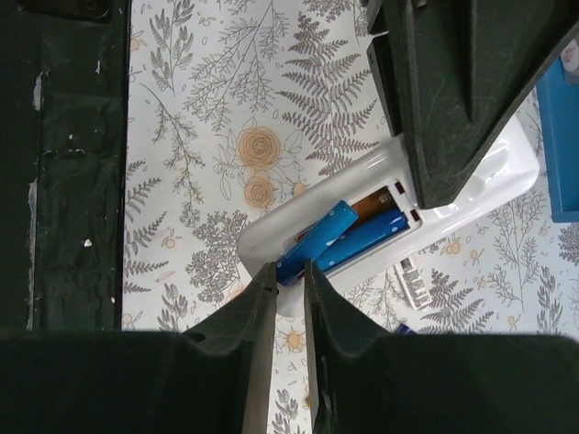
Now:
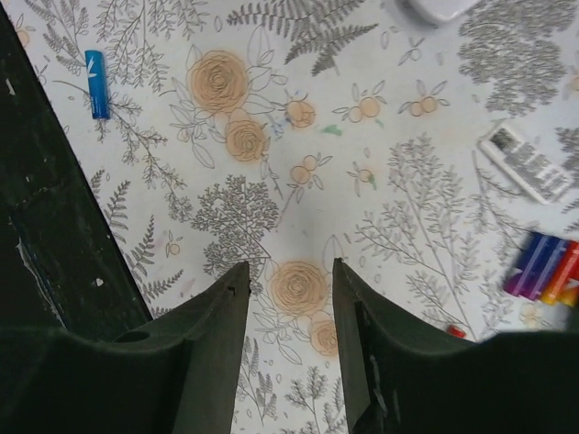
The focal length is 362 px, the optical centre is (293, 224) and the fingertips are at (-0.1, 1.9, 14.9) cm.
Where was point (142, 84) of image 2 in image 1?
[206, 121]
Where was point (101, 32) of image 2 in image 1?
[195, 74]
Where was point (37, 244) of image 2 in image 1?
[47, 189]
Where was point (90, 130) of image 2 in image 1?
[149, 130]
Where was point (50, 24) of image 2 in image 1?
[161, 48]
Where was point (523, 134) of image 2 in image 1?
[416, 264]
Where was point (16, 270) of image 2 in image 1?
[17, 202]
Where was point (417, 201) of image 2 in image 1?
[347, 279]
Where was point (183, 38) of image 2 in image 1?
[249, 109]
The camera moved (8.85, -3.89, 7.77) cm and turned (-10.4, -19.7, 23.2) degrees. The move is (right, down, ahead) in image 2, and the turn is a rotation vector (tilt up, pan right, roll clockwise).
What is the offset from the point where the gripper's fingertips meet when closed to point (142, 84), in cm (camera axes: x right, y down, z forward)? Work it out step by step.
In image 1: (206, 121)
Lens distortion: small
Corrected for the turn = (206, 121) rotated by (10.4, 19.7, -23.2) degrees = (280, 72)
Parallax in x = 280 - 142 = 138 px
Pixels from centre = 280 - 293 = -13 px
Depth = (focal length * move right - pixels from centre * move ahead) / parallax = (362 * 8.85 - (-13) * 7.77) / 138 = (3203.7 - (-101.01)) / 138 = 3304.71 / 138 = 23.9 cm
Right of the camera = (x - centre x) * depth / focal length = (142 - 293) * 23.9 / 362 = -10.0 cm
Down from the camera = (y - centre y) * depth / focal length = (84 - 224) * 23.9 / 362 = -9.2 cm
Offset = (right, down, depth) - fingertips = (-10.0, -9.2, 23.9) - (-0.1, 1.9, 14.9) = (-9.9, -11.1, 9.0) cm
Between the fingers? no
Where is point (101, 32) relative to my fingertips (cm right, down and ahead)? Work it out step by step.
In image 1: (195, 74)
Lens distortion: small
Corrected for the turn = (195, 74) rotated by (10.4, 19.7, -23.2) degrees = (251, 33)
Parallax in x = 251 - 101 = 150 px
Pixels from centre = 251 - 293 = -42 px
Depth = (focal length * move right - pixels from centre * move ahead) / parallax = (362 * 8.85 - (-42) * 7.77) / 150 = (3203.7 - (-326.34)) / 150 = 3530.04 / 150 = 23.5 cm
Right of the camera ~ -12.7 cm
Down from the camera ~ -12.6 cm
Offset = (right, down, depth) - fingertips = (-12.7, -12.6, 23.5) - (-0.1, 1.9, 14.9) = (-12.6, -14.5, 8.6) cm
Between the fingers? no
